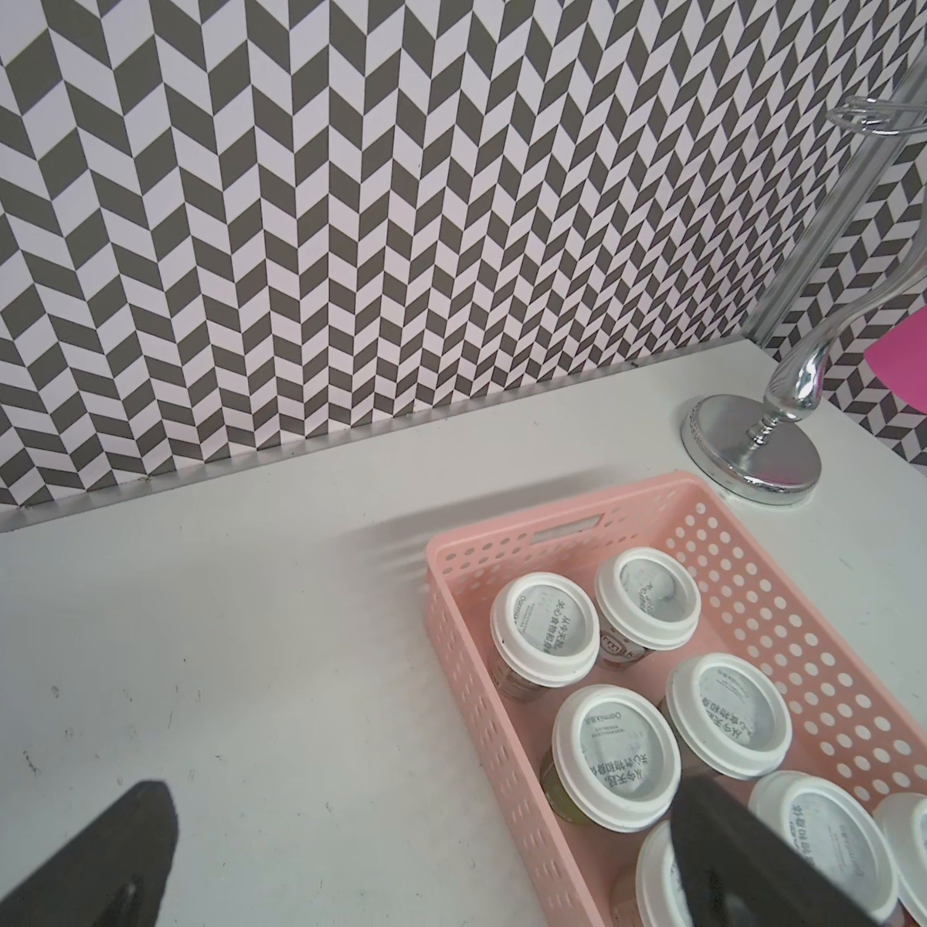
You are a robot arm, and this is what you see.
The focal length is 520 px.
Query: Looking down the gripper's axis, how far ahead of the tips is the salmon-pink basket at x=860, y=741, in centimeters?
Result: Looks like 18.2 centimeters.
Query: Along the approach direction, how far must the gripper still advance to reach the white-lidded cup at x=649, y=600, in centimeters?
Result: I'd say 24.4 centimeters.
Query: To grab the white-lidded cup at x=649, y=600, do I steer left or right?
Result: right
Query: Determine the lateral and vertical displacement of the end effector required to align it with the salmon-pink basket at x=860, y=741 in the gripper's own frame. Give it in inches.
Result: Go 12.5 inches right and 8.4 inches down.
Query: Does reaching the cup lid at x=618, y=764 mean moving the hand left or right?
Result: Right, no doubt.
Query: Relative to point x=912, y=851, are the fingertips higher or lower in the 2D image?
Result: The fingertips are higher in the 2D image.
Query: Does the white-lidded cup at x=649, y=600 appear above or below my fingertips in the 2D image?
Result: In the 2D image, the white-lidded cup at x=649, y=600 is above the fingertips.
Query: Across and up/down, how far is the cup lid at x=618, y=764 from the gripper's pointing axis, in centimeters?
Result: It's 12.7 centimeters right and 17.7 centimeters down in the gripper's frame.
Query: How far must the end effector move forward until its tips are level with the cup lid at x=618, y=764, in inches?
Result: Roughly 5.5 inches.
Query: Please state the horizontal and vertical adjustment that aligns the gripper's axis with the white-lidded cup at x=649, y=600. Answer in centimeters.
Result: Go 18.4 centimeters right and 14.7 centimeters down.
